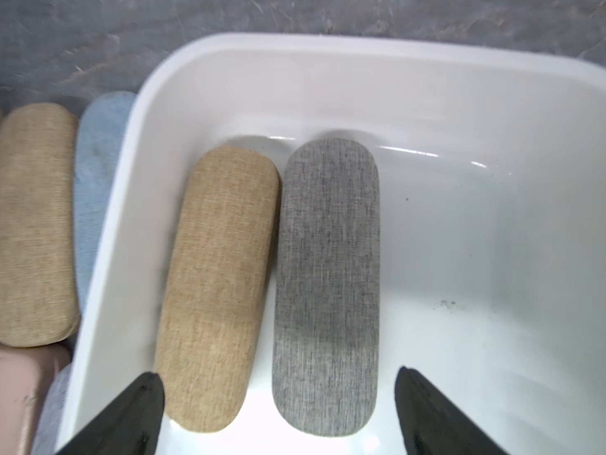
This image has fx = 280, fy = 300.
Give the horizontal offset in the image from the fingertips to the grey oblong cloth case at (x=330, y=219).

Around 27 millimeters right.

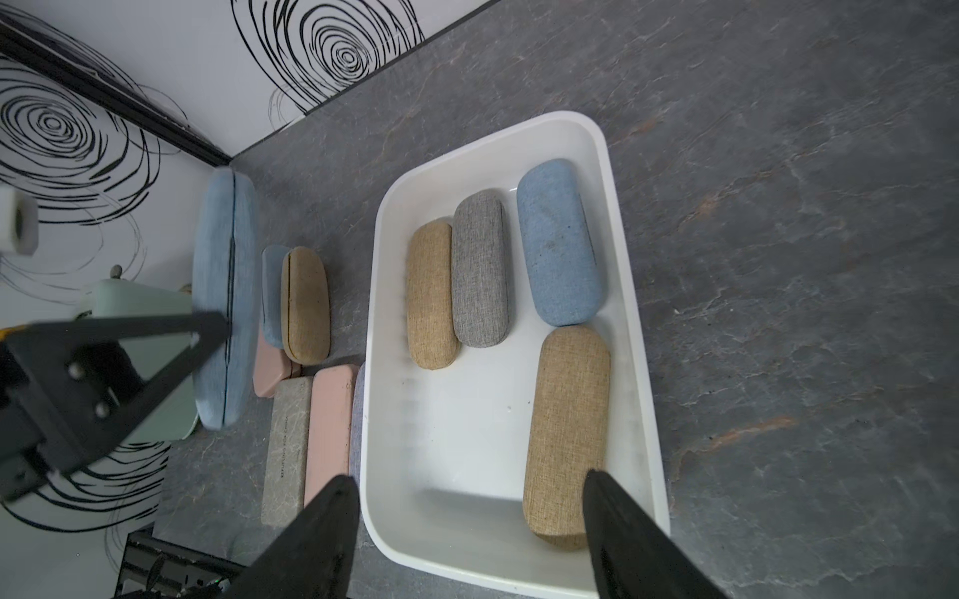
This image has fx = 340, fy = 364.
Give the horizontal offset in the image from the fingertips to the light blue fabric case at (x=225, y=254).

Around 158 millimeters left.

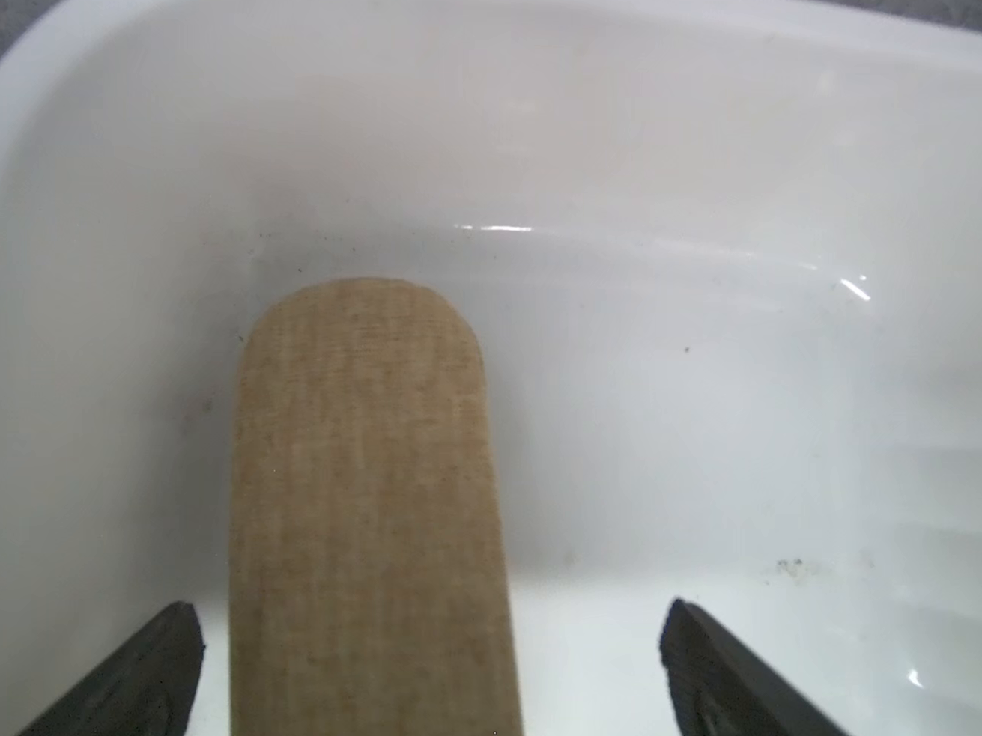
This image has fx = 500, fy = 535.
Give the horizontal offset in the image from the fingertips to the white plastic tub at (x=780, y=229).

Around 103 millimeters right.

